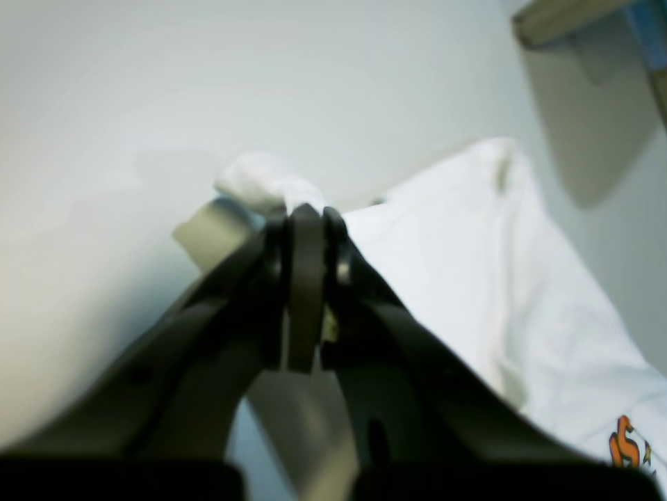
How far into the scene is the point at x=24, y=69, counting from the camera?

Its depth is about 11 centimeters.

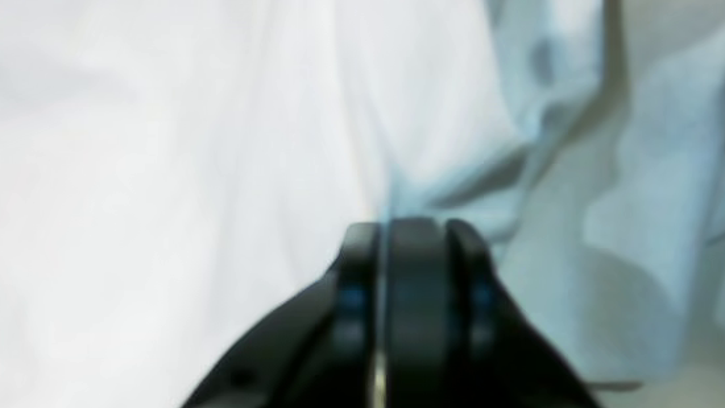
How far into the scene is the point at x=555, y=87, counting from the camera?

Its depth is about 15 centimeters.

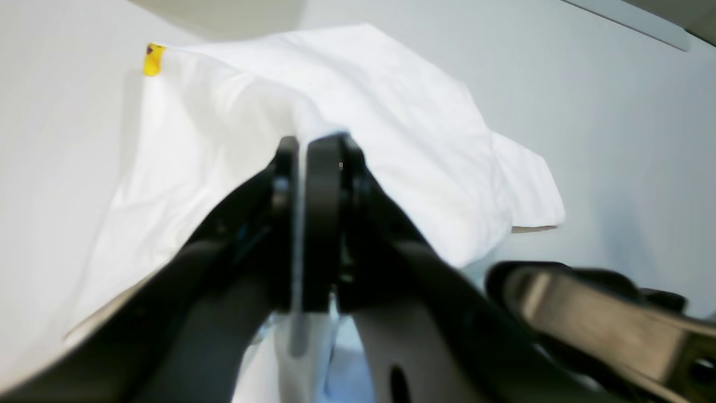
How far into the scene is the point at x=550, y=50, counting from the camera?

Its depth is about 49 centimeters.

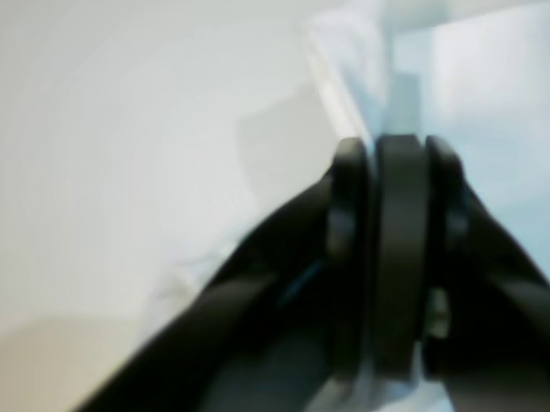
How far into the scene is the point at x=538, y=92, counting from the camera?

Its depth is about 15 centimeters.

